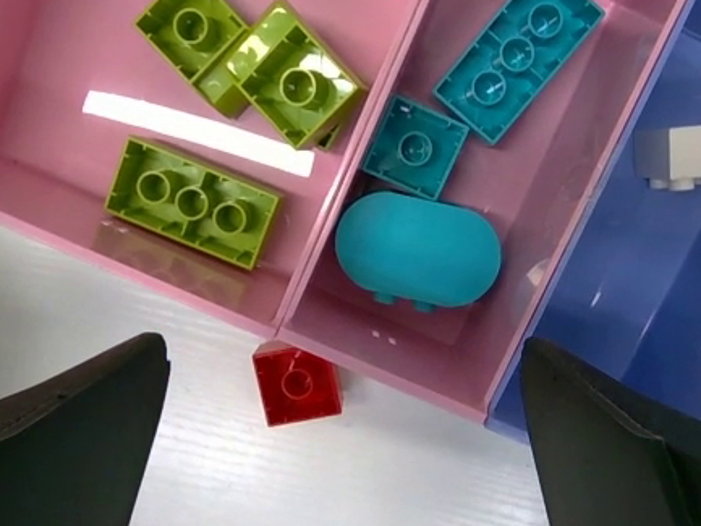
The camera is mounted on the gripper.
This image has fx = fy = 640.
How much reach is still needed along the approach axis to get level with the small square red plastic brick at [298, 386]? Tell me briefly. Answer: Something like 51 mm.
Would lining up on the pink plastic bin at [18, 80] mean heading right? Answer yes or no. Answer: no
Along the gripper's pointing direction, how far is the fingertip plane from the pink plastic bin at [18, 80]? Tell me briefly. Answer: That'd be 147 mm.
